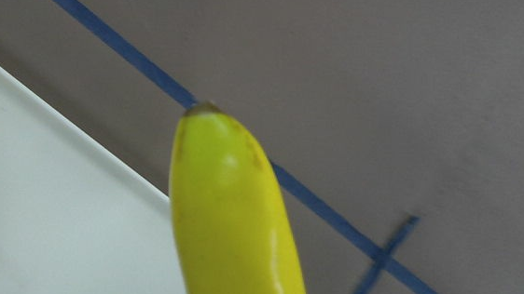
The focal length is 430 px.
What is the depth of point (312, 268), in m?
0.294
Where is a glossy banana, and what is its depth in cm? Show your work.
Location: (232, 233)
Edges: (175, 241), (286, 218)
Span in pixels = sqrt((286 - 175)**2 + (241 - 218)**2) = 113 px
True span ~ 4.3 cm
Distance = focal length * true span / span in pixels = 430 * 4.3 / 113 = 16.4 cm
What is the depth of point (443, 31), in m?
0.312
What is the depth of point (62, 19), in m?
0.270
